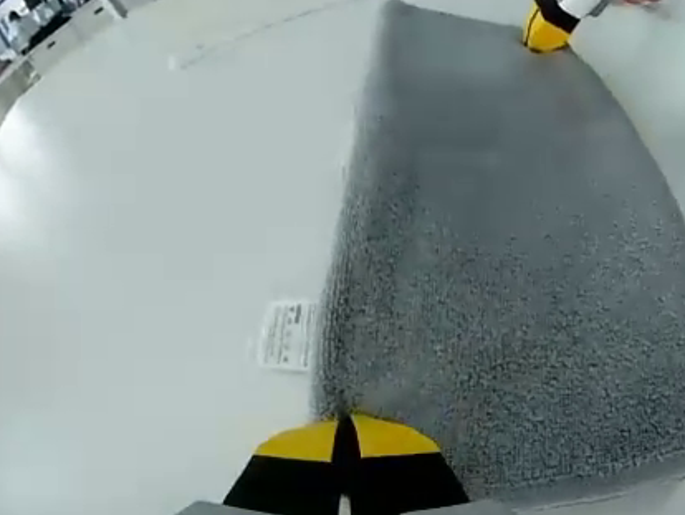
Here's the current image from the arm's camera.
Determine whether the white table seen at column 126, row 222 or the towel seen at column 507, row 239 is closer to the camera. the towel
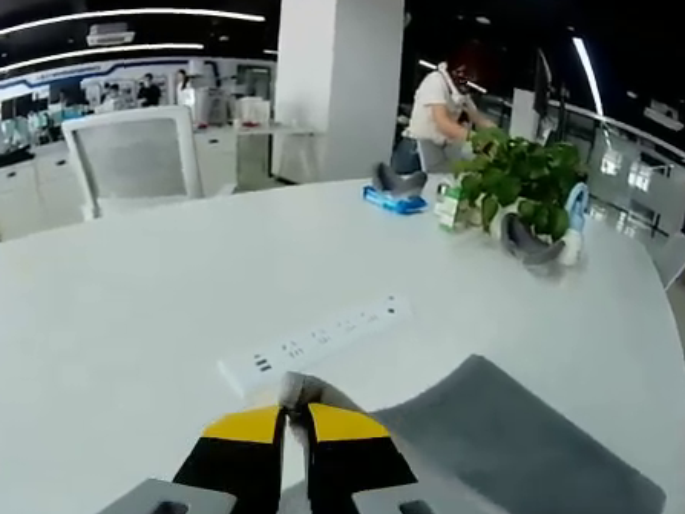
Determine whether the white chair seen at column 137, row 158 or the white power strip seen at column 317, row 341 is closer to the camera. the white power strip
